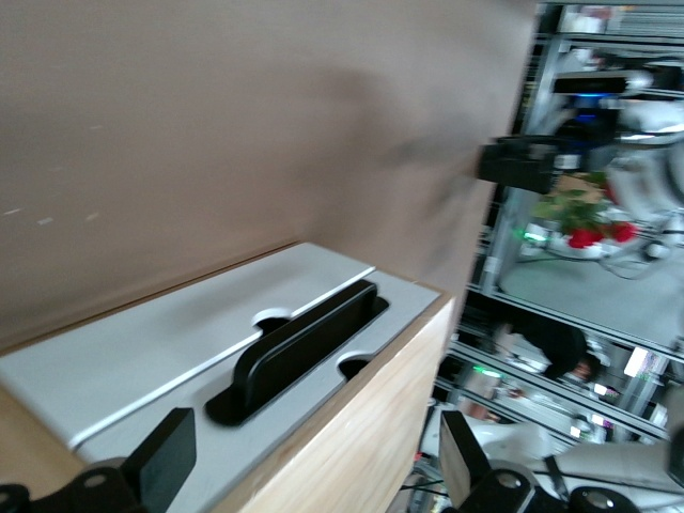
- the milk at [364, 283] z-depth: Not in the image
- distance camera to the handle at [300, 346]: 29.2 cm
